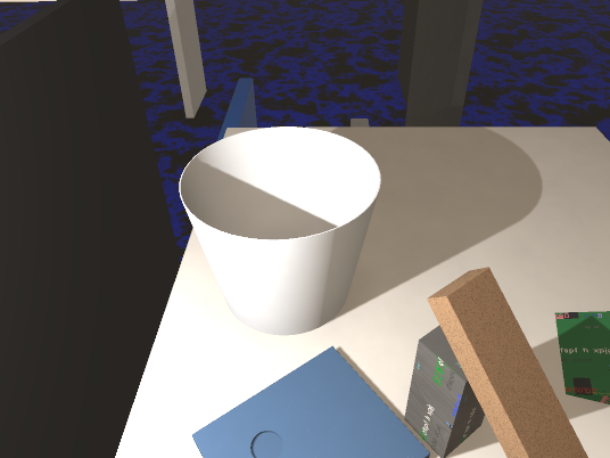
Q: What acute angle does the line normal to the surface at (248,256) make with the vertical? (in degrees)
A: 81°.
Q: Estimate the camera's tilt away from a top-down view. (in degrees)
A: 50°.
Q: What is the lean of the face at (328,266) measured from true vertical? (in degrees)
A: 10°.
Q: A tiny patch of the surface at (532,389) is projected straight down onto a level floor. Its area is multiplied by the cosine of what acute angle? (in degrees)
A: 43°.
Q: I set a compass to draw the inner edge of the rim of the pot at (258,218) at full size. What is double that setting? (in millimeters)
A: 210 mm.
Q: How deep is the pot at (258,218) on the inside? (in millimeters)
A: 163 mm.
